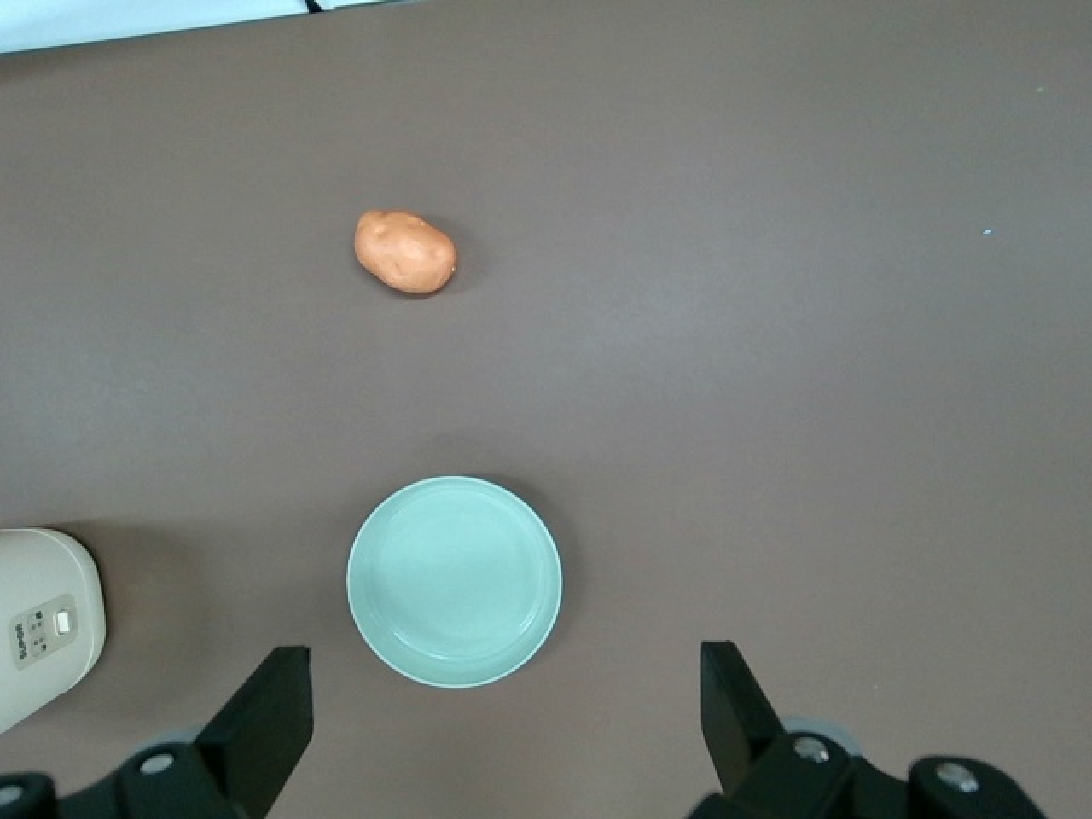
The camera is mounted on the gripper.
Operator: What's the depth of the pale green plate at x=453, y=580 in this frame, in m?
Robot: 0.626 metres
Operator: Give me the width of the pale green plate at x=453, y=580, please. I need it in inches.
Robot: 7.8 inches
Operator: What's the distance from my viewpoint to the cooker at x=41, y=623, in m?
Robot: 0.537 metres
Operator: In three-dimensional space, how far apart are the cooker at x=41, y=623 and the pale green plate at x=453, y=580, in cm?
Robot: 33.9 centimetres
